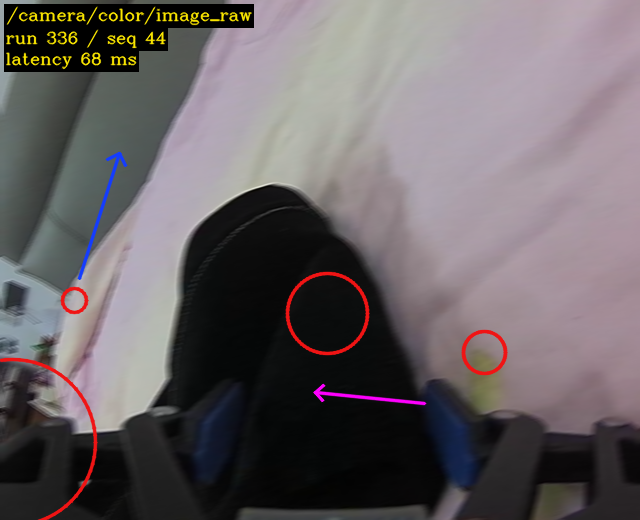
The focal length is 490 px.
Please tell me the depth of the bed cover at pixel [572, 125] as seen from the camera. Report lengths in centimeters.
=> 14.0
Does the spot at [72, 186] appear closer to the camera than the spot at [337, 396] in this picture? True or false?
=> False
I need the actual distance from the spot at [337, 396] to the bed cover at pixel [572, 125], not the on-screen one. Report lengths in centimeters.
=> 11.0
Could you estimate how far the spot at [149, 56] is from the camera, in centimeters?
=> 89.5
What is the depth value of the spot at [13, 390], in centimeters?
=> 181.6
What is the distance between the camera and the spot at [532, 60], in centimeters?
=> 16.2
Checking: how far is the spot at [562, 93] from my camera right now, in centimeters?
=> 14.6
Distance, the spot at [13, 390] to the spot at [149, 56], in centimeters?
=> 166.1
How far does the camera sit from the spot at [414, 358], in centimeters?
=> 16.8
